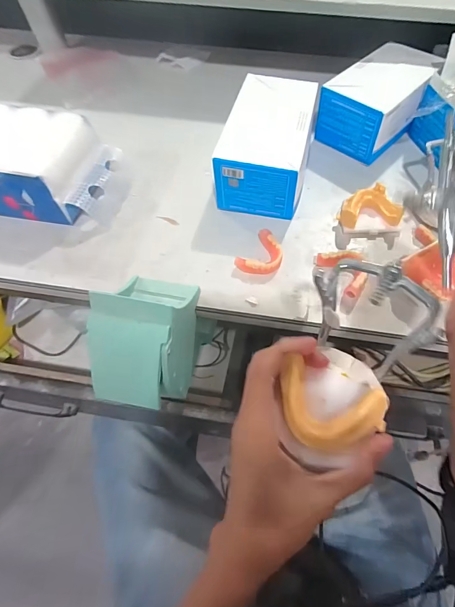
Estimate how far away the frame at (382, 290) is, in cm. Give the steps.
Edges: (321, 312), (441, 312)
True span ~ 8.4 cm
Span in pixels = 441 - 321 = 120 px
Focal length ~ 350 px
Depth = focal length * true span / span in pixels = 350 * 8.4 / 120 = 24.5 cm
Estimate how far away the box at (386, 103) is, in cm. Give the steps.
Edges: (398, 43), (342, 154)
True span ~ 18.1 cm
Span in pixels = sqrt((398 - 342)**2 + (154 - 43)**2) = 124 px
Depth = focal length * true span / span in pixels = 350 * 18.1 / 124 = 51.1 cm
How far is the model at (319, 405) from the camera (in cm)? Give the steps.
Edges: (330, 347), (330, 470)
True span ~ 8.1 cm
Span in pixels = 470 - 347 = 123 px
Depth = focal length * true span / span in pixels = 350 * 8.1 / 123 = 23.0 cm
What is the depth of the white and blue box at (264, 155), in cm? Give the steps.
Edges: (274, 76), (250, 214)
True span ~ 18.3 cm
Span in pixels = sqrt((274 - 250)**2 + (214 - 76)**2) = 140 px
Depth = focal length * true span / span in pixels = 350 * 18.3 / 140 = 45.8 cm
